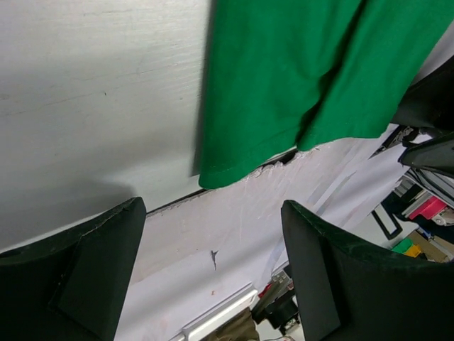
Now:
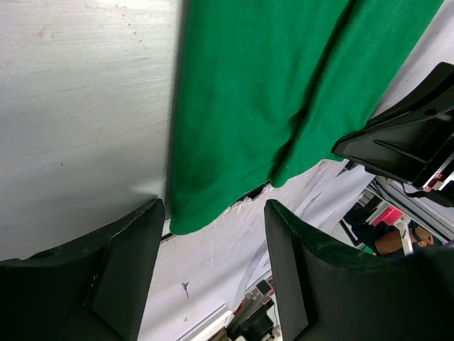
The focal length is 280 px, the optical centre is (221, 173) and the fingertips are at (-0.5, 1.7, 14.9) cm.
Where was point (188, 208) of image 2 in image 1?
[218, 158]
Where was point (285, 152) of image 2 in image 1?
[313, 114]
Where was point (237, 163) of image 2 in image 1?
[268, 117]
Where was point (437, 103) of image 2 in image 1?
out of view
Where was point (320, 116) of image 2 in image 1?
[356, 73]
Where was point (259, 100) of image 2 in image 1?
[294, 47]
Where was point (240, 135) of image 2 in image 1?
[273, 84]
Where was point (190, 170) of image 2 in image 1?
[221, 115]
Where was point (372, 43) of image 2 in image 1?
out of view
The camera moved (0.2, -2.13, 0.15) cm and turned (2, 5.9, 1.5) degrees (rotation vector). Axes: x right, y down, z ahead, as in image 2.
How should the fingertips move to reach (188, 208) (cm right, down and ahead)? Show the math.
Same point in image 1: (218, 158)
Lens distortion: small
Corrected for the turn = (218, 158) rotated by (-2, -5.9, -1.5) degrees = (189, 168)
Parallax in y = 168 − 208 = -40 px
Pixels from centre = 168 − 173 = -5 px
Depth = (focal length × move down − pixels from centre × move ahead) ÷ parallax = (280 × (-2.13) − (-5) × 0.15) ÷ (-40) = (-596.4 − (-0.75)) ÷ (-40) = -595.65 ÷ (-40) = 14.9 cm
Right of the camera = (x − centre x) × depth ÷ focal length = (188 − 221) × 14.9 ÷ 280 = -1.8 cm
Down from the camera = (y − centre y) × depth ÷ focal length = (208 − 173) × 14.9 ÷ 280 = 1.9 cm
From the fingertips = (right, down, depth) − fingertips = (-1.8, 1.9, 14.9) − (-0.5, 1.7, 14.9) = (-1.3, 0.2, 0.0) cm
Between the fingers? yes
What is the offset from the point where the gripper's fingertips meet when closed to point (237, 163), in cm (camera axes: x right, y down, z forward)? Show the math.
Same point in image 1: (268, 117)
Lens distortion: small
Corrected for the turn = (268, 117) rotated by (-2, -5.9, -1.5) degrees = (237, 127)
Parallax in y = 127 − 163 = -36 px
Pixels from centre = 127 − 173 = -46 px
Depth = (focal length × move down − pixels from centre × move ahead) ÷ parallax = (280 × (-2.13) − (-46) × 0.15) ÷ (-36) = (-596.4 − (-6.9)) ÷ (-36) = -589.5 ÷ (-36) = 16.4 cm
Right of the camera = (x − centre x) × depth ÷ focal length = (237 − 221) × 16.4 ÷ 280 = 0.9 cm
Down from the camera = (y − centre y) × depth ÷ focal length = (163 − 173) × 16.4 ÷ 280 = -0.6 cm
From the fingertips = (right, down, depth) − fingertips = (0.9, -0.6, 16.4) − (-0.5, 1.7, 14.9) = (1.4, -2.3, 1.5) cm
Between the fingers? no
